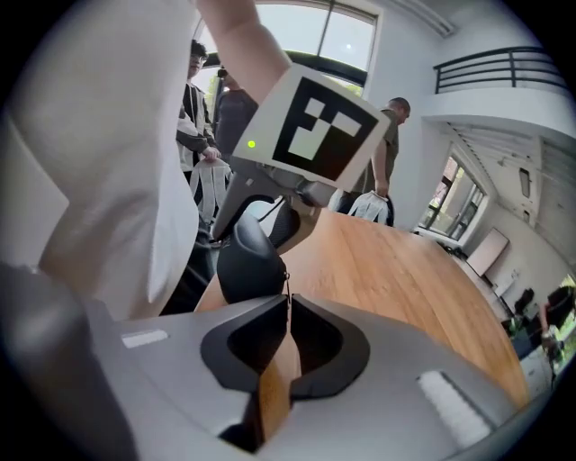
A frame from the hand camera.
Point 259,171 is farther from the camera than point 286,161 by 3.2 centimetres.
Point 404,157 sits 180.4 centimetres from the camera.
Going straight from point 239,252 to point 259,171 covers 8.0 centimetres.
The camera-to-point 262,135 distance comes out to 7.6 centimetres.
